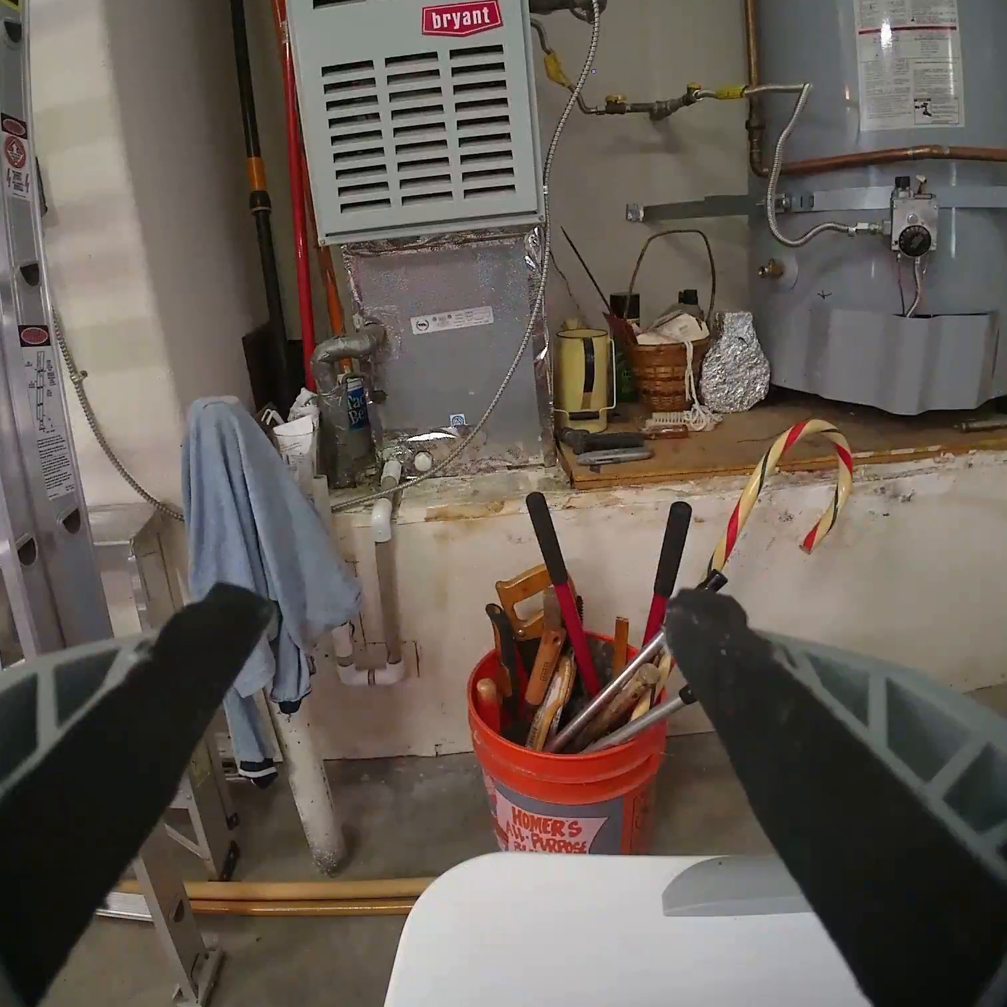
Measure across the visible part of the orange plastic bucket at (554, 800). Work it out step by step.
True span ≈ 27.1 cm
Edges: (473, 745), (654, 780)
Span in pixels = √((654 − 473)² + (780 − 745)²) = 184 px
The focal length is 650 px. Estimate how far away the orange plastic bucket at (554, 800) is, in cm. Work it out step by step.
Depth = focal length × true span / span in pixels = 650 × 27.1 / 184 = 95.7 cm
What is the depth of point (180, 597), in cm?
113.6
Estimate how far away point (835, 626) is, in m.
1.220
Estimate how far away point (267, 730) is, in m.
1.026
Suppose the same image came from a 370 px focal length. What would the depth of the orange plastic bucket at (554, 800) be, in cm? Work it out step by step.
Depth = focal length × true span / span in pixels = 370 × 27.1 / 184 = 54.5 cm
